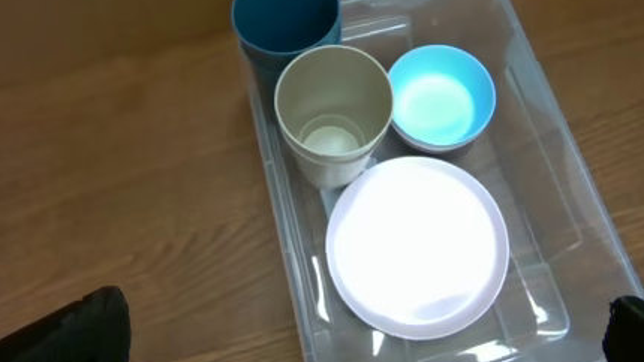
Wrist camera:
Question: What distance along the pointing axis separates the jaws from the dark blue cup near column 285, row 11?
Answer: 38.3 cm along the approach axis.

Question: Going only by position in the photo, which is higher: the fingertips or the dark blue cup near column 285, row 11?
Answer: The dark blue cup near column 285, row 11 is higher in the photo.

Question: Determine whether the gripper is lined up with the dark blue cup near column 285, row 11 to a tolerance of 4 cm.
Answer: No

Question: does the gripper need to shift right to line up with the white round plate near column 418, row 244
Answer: Yes

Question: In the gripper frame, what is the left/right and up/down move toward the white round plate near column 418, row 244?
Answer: Move the gripper 4.9 cm to the right and 25.0 cm down.

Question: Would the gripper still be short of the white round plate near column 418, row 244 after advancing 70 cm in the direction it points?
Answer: No

